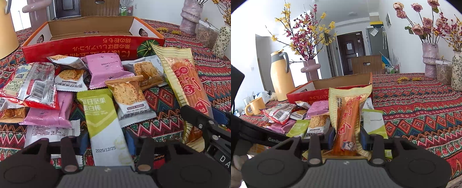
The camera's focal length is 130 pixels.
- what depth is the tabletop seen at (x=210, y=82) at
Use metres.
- ~0.277 metres
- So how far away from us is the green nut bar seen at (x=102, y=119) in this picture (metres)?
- ~0.151 metres
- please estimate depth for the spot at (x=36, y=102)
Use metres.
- ~0.135 metres
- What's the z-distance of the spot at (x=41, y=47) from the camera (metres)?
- ~0.214 metres
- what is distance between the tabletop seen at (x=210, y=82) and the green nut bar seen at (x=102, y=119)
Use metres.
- ~0.317 metres
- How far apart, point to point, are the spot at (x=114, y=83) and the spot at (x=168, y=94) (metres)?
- ~0.114 metres
